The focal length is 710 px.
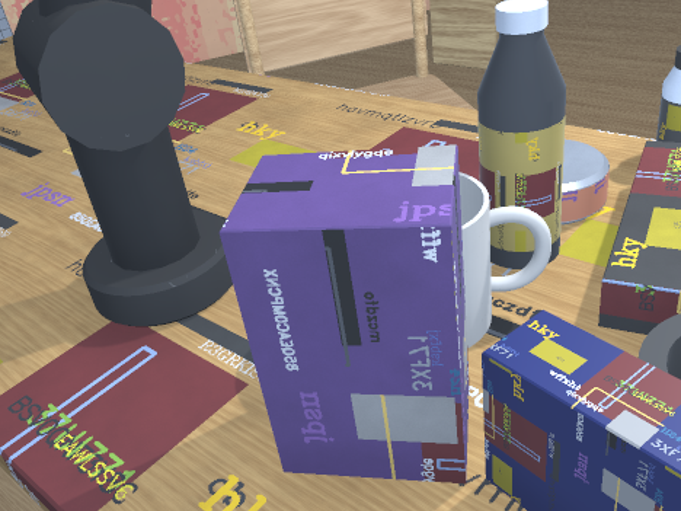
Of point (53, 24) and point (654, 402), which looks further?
point (53, 24)

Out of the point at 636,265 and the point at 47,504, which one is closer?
the point at 47,504

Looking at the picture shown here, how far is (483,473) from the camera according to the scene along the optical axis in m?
0.36

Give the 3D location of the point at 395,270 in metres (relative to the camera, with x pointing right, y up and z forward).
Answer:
(0.022, -0.006, 0.292)

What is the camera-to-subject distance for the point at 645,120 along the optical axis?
235.6cm

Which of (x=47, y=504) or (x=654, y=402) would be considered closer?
(x=654, y=402)

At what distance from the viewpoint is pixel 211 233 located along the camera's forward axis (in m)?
0.53

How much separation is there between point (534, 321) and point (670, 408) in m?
0.07

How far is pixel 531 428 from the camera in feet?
1.01

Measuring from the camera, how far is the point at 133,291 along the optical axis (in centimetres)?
48.5

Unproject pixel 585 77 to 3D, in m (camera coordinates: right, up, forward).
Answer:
(0.919, 0.667, 2.715)

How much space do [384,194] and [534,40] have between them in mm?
189

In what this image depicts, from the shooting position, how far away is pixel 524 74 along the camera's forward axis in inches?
17.01

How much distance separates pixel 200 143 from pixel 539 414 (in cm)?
55.8

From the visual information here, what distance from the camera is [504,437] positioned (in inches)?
12.98

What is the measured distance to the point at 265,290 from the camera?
0.31 metres

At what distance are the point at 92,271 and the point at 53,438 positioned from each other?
133mm

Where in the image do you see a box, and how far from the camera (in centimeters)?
(357,309), 30.7 centimeters
